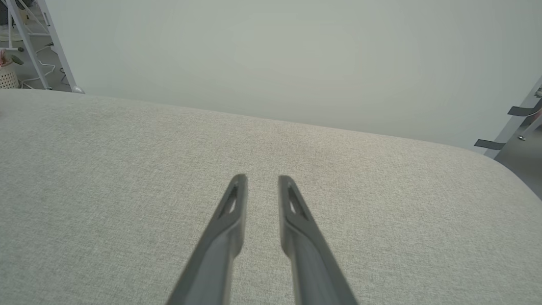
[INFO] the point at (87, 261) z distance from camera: 207 millimeters.
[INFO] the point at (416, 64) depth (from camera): 545 millimeters.
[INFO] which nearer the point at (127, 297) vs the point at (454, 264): The point at (127, 297).
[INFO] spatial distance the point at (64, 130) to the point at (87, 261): 245 millimeters.
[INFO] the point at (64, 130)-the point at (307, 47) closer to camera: The point at (64, 130).
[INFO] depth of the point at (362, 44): 541 millimeters.
